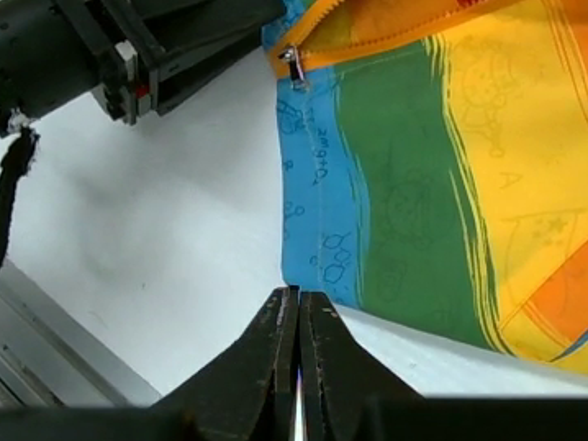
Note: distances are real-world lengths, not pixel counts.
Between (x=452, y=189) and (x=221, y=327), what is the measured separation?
138 mm

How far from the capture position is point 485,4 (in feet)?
0.966

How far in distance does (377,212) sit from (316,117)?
63 millimetres

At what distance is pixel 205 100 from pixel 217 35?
0.066m

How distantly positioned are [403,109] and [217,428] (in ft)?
0.827

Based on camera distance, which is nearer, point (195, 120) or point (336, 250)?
point (336, 250)

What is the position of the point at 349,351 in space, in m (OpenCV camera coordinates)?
(0.009, 0.021, 0.103)

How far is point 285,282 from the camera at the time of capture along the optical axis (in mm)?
318

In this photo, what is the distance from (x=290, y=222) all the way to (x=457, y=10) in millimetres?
129

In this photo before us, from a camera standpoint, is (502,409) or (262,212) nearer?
(502,409)

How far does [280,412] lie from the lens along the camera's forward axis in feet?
0.292

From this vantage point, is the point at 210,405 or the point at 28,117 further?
the point at 28,117

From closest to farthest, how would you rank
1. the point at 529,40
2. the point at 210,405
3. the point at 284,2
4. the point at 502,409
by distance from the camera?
the point at 502,409 < the point at 210,405 < the point at 529,40 < the point at 284,2

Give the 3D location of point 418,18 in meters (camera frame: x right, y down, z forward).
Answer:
(0.060, -0.097, 0.310)

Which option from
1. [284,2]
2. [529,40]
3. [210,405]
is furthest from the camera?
[284,2]

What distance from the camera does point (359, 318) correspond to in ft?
0.996

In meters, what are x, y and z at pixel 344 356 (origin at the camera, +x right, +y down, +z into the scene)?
(0.008, 0.021, 0.100)

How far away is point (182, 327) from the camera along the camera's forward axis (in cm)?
34.7

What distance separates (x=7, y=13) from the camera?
0.280 meters

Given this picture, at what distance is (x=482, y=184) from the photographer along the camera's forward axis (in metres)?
0.276

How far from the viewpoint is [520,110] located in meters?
0.273

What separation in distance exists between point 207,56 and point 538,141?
0.533ft

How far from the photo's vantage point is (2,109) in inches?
11.41
